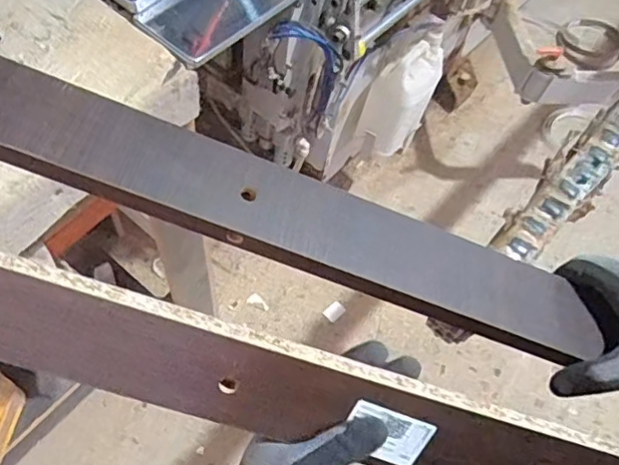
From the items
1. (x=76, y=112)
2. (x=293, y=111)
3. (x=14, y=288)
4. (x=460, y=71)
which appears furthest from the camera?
(x=460, y=71)

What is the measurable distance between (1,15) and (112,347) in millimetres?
670

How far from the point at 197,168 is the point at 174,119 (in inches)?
17.89

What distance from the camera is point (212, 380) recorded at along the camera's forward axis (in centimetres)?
36.8

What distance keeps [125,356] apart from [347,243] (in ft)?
0.55

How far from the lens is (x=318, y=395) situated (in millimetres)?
380

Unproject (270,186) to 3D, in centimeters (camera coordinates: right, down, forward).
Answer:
(-2.9, -3.2, 40.0)

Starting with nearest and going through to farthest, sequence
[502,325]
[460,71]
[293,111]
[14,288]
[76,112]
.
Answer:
[14,288], [76,112], [502,325], [293,111], [460,71]

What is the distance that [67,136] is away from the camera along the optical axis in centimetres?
35.2

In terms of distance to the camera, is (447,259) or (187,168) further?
(447,259)

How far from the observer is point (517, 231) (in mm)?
736

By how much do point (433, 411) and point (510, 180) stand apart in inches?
71.12

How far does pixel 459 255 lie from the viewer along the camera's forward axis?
44.3 centimetres

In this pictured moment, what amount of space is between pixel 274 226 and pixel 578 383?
0.828 ft

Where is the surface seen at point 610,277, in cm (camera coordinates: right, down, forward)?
(22.6, 3.6, 45.9)

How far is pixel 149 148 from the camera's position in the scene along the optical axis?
0.38 metres

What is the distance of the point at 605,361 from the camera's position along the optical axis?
0.43 m

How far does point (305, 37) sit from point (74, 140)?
68.4 cm

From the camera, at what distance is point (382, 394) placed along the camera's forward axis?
383 millimetres

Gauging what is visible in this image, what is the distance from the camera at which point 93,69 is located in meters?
0.77

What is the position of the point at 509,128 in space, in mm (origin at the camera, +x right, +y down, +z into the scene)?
(735, -385, 2236)

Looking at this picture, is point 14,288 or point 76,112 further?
point 76,112

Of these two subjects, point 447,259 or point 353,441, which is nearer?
point 353,441
